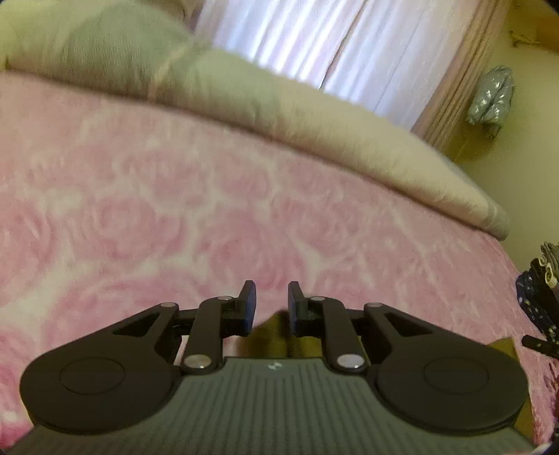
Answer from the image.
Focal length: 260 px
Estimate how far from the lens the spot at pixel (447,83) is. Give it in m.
1.45m
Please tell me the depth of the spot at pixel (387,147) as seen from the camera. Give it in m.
0.64m
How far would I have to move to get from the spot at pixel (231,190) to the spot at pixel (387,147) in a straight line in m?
0.49m
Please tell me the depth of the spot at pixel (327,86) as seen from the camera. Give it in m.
1.59m
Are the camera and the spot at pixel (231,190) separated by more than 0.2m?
yes
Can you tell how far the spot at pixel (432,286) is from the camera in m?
0.37m
